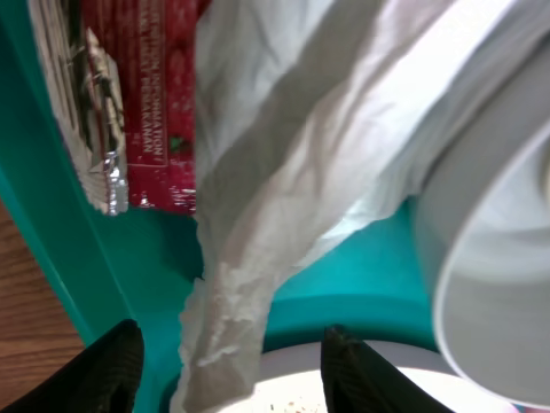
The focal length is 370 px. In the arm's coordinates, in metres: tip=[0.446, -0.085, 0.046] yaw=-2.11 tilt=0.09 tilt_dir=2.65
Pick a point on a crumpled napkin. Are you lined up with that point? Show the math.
Crumpled napkin: pixel (233, 310)
Spot straight below the gripper: (230, 339)
Gap right in the image ~ 0.000 m
Gap up in the image ~ 0.013 m
Image right, in the arm's axes = (cos(yaw), sin(yaw)) = (cos(-2.11), sin(-2.11)) = (-0.513, -0.858)
Image up, in the arm's axes = (-sin(yaw), cos(yaw)) = (0.858, -0.513)
Move = gap right * image right + gap up * image up = 0.000 * (-0.513, -0.858) + 0.013 * (0.858, -0.513) = (0.011, -0.007) m
Goal = tip + move = (0.446, -0.085) + (0.011, -0.007) = (0.457, -0.092) m
Distance to move = sqrt(0.011**2 + (-0.007)**2) = 0.013 m
Lined up (within 0.02 m)? 0.013 < 0.02, so yes
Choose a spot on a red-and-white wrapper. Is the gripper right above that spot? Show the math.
Red-and-white wrapper: pixel (157, 115)
Spot straight below the gripper: (230, 339)
Gap right in the image ~ -0.017 m
Gap up in the image ~ 0.053 m
Image right, in the arm's axes = (cos(yaw), sin(yaw)) = (cos(-2.11), sin(-2.11)) = (-0.513, -0.858)
Image up, in the arm's axes = (-sin(yaw), cos(yaw)) = (0.858, -0.513)
Move = gap right * image right + gap up * image up = -0.017 * (-0.513, -0.858) + 0.053 * (0.858, -0.513) = (0.054, -0.013) m
Goal = tip + move = (0.446, -0.085) + (0.054, -0.013) = (0.500, -0.098) m
Distance to move = sqrt(0.054**2 + (-0.013)**2) = 0.056 m
Lined up (within 0.02 m)? 0.056 >= 0.02, so no
